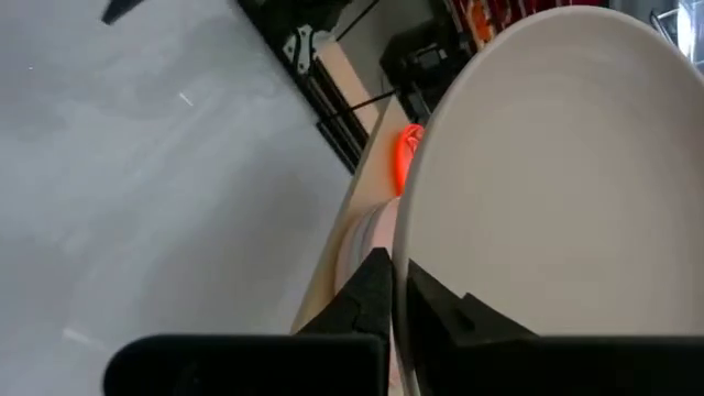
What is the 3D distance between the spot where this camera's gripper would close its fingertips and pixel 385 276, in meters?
0.025

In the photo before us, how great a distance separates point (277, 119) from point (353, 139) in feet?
0.547

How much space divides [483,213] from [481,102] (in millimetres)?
41

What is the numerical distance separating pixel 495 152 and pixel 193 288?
34.4 centimetres

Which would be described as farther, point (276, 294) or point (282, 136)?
point (282, 136)

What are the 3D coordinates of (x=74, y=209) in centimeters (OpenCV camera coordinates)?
(-23.6, 0.8, 29.7)

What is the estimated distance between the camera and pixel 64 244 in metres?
0.288

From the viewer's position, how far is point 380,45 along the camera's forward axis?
2.778m

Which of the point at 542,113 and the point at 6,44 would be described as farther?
the point at 6,44

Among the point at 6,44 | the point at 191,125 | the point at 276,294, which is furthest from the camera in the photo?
the point at 276,294

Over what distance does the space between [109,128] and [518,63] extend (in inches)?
13.91

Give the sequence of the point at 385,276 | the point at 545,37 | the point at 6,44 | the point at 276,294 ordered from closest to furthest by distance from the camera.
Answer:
the point at 385,276, the point at 545,37, the point at 6,44, the point at 276,294

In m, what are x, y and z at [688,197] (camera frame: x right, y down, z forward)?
(0.162, -0.001, 0.171)

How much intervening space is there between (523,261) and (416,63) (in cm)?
272.3

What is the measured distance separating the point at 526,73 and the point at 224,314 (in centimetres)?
37.9

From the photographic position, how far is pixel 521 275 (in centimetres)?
14.4

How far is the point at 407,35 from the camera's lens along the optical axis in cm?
290.8

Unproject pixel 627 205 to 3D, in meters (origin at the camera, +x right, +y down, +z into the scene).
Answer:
(0.127, 0.002, 0.164)

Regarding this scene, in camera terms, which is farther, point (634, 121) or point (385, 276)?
point (634, 121)

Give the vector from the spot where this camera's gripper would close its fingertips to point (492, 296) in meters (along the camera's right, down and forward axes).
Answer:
(0.042, 0.018, 0.027)

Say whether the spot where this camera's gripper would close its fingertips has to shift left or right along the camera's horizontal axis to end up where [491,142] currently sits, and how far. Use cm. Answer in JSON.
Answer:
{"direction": "right", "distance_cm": 4.1}

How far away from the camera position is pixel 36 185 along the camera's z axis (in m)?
0.280

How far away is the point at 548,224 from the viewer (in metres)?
0.149

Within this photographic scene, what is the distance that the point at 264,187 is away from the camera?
1.564 ft

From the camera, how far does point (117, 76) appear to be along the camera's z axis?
344 mm

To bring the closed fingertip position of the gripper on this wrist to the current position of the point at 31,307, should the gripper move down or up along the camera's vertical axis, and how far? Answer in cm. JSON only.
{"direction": "down", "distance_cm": 6.2}

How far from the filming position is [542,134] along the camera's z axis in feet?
0.474
